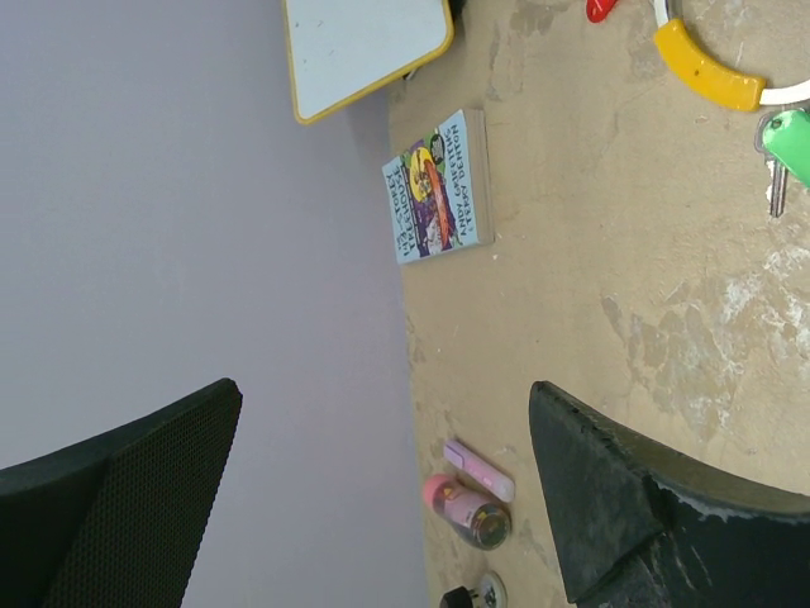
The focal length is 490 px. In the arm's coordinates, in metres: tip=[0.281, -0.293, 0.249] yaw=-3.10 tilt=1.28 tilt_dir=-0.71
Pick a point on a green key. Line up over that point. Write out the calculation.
Green key: at (786, 138)
Where the gripper would land: right of the picture
Gap right in the picture: about -0.021 m
Gap up in the picture: about 0.097 m
Picture right, in the arm's axes = (cos(yaw), sin(yaw)) = (cos(-3.10), sin(-3.10)) = (-0.999, -0.042)
Picture up, in the arm's axes = (-sin(yaw), cos(yaw)) = (0.042, -0.999)
Move = gap right * picture right + gap up * picture up = -0.021 * (-0.999, -0.042) + 0.097 * (0.042, -0.999) = (0.025, -0.096) m
New position = tip + move = (0.281, -0.293) + (0.025, -0.096) = (0.306, -0.389) m
Length of the move = sqrt(0.025^2 + (-0.096)^2) = 0.099 m
Lined up to begin with (within 0.02 m)? 0.099 >= 0.02, so no
